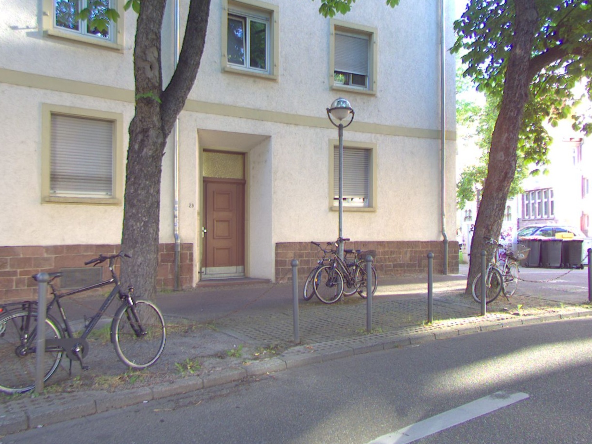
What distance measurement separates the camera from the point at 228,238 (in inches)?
457

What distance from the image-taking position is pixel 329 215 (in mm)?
12247

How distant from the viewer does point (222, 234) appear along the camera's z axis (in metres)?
11.5

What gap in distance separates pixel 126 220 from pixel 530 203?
48.0m

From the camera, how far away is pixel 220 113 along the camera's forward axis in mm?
10729

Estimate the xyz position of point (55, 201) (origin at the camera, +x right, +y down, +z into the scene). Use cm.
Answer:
(-449, -36, 865)

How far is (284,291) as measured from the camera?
9877 millimetres

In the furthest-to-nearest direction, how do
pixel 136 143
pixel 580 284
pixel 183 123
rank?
1. pixel 580 284
2. pixel 183 123
3. pixel 136 143

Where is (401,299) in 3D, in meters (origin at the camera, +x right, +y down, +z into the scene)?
(2.00, 1.42, 9.26)

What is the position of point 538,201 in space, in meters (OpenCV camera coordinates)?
(22.17, -1.80, 45.37)

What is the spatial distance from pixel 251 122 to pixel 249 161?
0.99m

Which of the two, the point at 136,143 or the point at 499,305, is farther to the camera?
the point at 499,305

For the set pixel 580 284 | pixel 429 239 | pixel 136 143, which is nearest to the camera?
pixel 136 143

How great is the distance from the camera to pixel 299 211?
11828 millimetres

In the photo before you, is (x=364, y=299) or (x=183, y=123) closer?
(x=364, y=299)

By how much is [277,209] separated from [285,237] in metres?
0.69

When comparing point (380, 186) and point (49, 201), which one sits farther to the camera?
point (380, 186)

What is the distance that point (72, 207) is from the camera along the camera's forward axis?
8843mm

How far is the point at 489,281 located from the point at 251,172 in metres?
5.79

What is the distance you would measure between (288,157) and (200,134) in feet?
7.39

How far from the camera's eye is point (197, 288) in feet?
32.9

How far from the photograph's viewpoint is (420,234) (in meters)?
13.6

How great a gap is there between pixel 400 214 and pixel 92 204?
803cm
